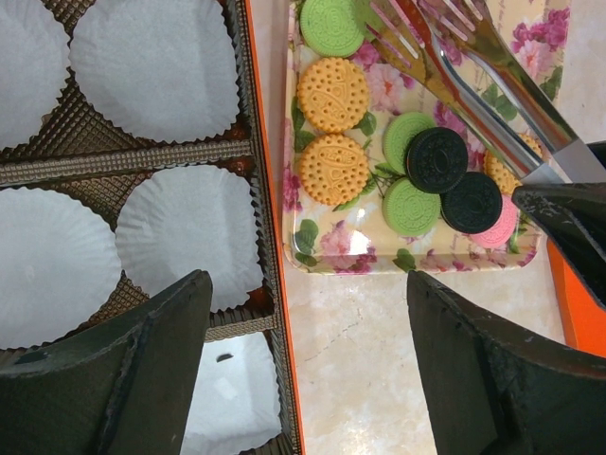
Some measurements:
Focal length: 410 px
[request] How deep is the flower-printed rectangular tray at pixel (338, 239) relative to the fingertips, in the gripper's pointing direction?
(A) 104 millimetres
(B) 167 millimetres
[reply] A
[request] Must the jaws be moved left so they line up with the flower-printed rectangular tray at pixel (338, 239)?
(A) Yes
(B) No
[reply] B
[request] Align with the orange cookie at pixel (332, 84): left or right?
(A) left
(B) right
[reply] B
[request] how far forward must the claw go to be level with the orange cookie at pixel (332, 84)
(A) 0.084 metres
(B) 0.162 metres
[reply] B
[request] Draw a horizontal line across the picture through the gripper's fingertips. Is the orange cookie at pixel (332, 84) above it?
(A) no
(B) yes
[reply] B
